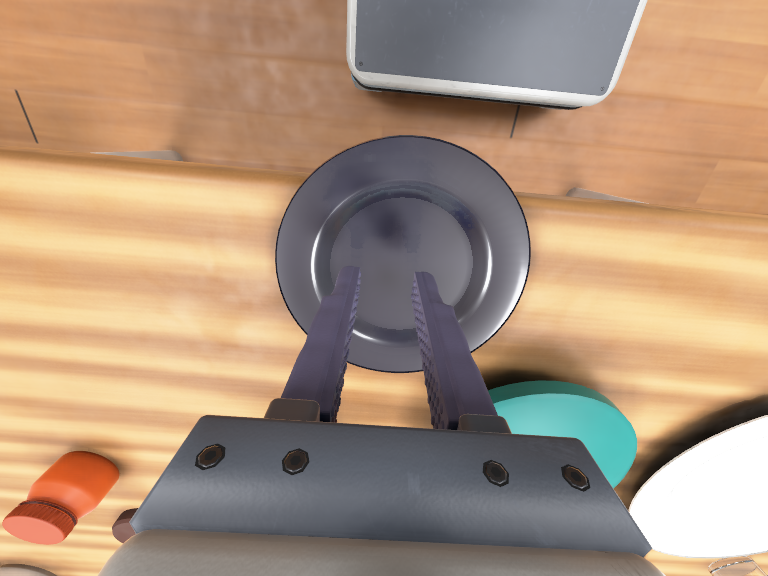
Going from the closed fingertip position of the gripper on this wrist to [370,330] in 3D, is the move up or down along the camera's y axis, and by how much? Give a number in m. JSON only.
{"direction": "down", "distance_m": 0.037}

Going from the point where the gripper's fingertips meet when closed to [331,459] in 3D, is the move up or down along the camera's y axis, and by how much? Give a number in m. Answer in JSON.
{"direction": "down", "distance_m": 0.035}

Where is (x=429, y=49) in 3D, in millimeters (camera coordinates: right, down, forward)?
(89, -467, 563)

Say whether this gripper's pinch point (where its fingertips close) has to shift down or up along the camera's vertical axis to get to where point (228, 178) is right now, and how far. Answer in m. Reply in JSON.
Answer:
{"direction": "up", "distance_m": 0.067}

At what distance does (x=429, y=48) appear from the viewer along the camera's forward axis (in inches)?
22.13

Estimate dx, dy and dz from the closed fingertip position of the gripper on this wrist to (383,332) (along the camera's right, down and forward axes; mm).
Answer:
(-2, 38, 57)

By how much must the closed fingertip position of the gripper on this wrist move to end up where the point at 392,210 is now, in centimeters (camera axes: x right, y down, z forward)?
(0.4, -4.7, 1.8)

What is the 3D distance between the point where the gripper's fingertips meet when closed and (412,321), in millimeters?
67

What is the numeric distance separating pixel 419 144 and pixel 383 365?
0.524ft

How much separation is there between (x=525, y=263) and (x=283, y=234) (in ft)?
0.521

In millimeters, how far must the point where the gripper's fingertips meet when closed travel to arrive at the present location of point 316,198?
66

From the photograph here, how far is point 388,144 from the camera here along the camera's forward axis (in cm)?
15.9

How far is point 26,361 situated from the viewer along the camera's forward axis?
251 millimetres

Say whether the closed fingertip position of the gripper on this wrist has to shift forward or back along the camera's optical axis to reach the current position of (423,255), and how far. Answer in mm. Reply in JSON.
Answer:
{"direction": "forward", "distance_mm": 31}

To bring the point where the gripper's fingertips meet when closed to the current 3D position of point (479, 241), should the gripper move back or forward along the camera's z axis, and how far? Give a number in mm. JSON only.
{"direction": "forward", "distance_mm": 21}

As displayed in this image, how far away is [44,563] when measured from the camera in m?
0.423

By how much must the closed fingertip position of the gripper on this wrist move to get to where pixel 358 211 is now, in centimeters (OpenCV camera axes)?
(-1.8, -4.6, 1.8)

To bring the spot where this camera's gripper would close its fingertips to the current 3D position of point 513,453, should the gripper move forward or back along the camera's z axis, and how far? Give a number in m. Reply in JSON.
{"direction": "back", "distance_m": 0.111}

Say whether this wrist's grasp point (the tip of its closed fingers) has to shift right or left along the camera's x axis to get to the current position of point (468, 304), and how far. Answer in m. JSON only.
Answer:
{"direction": "right", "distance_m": 0.061}

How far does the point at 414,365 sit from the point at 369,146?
0.161 metres
